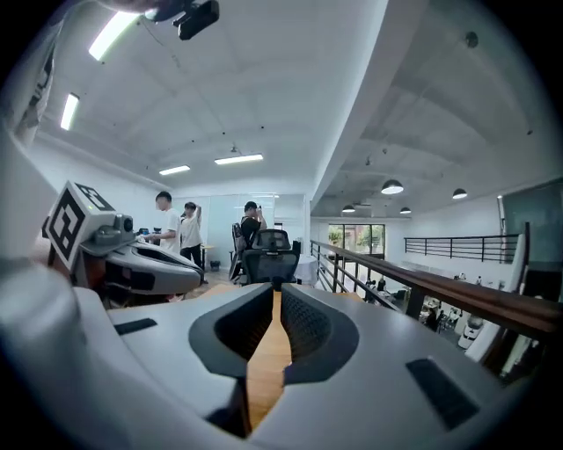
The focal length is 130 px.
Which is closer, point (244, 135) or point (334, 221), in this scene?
point (244, 135)

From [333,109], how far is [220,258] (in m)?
4.30

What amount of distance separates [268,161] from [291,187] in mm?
1129

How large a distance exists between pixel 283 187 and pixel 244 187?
1221mm

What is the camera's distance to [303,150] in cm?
346.7

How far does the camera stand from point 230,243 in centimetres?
380.2

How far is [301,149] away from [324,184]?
1.69 meters

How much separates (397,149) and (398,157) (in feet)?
1.49

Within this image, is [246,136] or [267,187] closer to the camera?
[246,136]

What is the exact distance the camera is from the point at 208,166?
13.637 feet

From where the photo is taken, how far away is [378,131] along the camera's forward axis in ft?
7.51

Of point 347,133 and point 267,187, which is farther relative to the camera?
point 267,187

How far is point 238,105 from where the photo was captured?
2116mm

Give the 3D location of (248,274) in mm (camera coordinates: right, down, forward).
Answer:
(-309, 488, 1180)

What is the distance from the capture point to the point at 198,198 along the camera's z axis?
4.09 metres

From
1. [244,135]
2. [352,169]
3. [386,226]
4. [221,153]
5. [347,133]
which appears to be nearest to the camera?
[347,133]

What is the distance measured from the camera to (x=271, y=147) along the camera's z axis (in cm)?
338.2

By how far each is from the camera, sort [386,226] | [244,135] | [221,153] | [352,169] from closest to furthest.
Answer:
[244,135] < [221,153] < [352,169] < [386,226]

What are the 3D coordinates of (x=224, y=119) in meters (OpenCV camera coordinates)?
(-1.283, -2.354, 2.422)

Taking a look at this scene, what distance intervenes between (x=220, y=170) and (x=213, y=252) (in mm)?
2801

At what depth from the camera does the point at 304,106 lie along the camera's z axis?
2.12m

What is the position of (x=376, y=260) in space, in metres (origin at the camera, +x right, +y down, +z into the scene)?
(0.626, 0.251, 0.753)

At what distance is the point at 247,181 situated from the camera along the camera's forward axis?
3.93 meters
